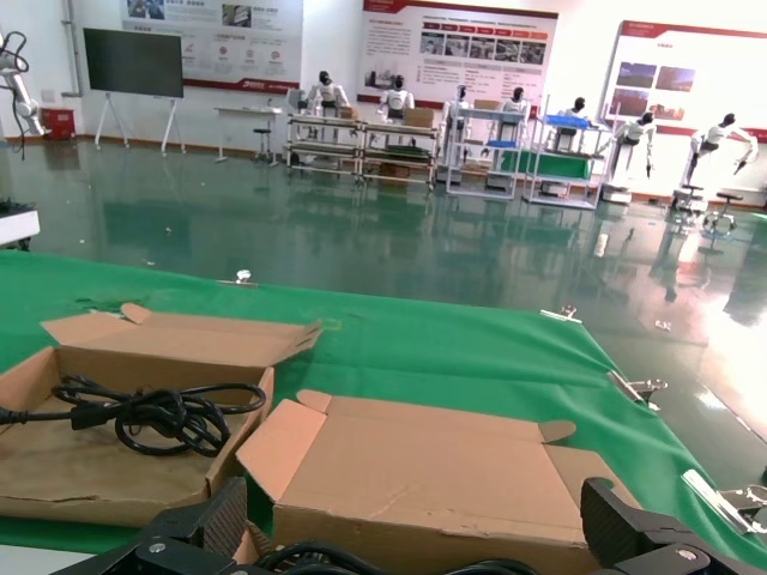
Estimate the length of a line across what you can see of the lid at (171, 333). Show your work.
Physical size: about 31.0 cm
Endpoints: (48, 322), (311, 347)
Size in the image = sqrt((311 - 48)^2 + (347 - 322)^2) = 264 px
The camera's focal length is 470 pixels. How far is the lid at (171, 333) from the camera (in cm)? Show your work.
Distance = focal length * physical size / size in the image = 470 * 31.0 / 264 = 55.2 cm
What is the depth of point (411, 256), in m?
3.588
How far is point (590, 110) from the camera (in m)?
5.762
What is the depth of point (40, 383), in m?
0.475
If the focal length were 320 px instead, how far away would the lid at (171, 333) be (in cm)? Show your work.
Distance = focal length * physical size / size in the image = 320 * 31.0 / 264 = 37.6 cm
